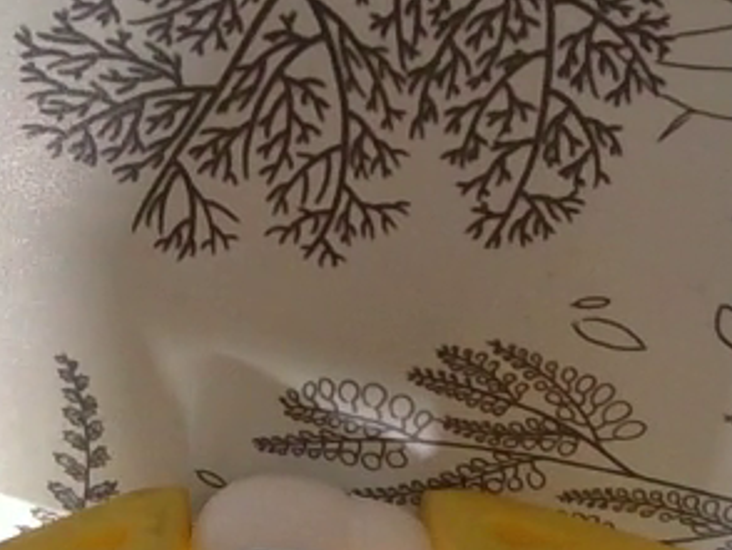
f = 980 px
**Question:** How far apart, point to point, are the surface at (633,309) and the surface at (307,374)? Report lengths in inches.
**Answer:** 1.1

**Question:** For this image, determine the depth of the surface at (633,309). Report lengths in inches.
**Answer:** 3.2

**Question:** Work out how far the surface at (225,289) is from the camera's viewpoint. Report lengths in inches.
**Answer:** 3.3

**Question:** Does the gap between the lens and the surface at (546,232) exceed 5.6 inches?
**Answer:** no

**Question:** How far does the surface at (387,205) lie from the point of view of this shot? Report lengths in inches.
**Answer:** 3.1

**Question:** Compute the depth of the surface at (631,257) in camera coordinates. Report lengths in inches.
**Answer:** 3.1

**Question:** From where this photo was taken, how far away is the surface at (539,389)? Report lengths in inches.
**Answer:** 3.4

